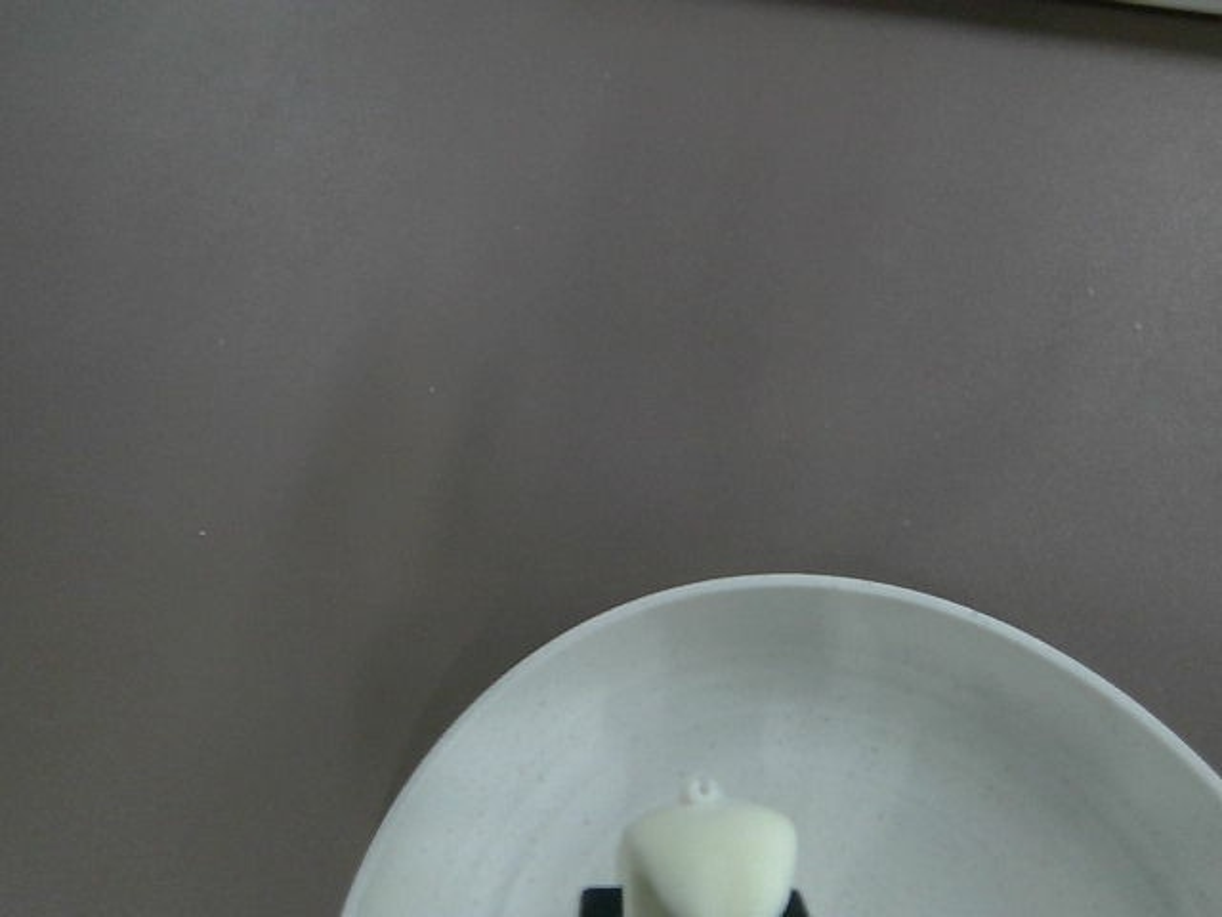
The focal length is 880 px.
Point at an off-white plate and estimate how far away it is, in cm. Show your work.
Location: (957, 772)
Opposite edges: (438, 746), (1184, 746)
Size in pixels = 1184 − 438 = 746 px
True size ≈ 15.2 cm
Depth = focal length × true size ÷ size in pixels = 880 × 15.2 ÷ 746 = 17.9 cm
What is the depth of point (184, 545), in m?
0.267
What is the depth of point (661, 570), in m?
0.234
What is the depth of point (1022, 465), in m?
0.224
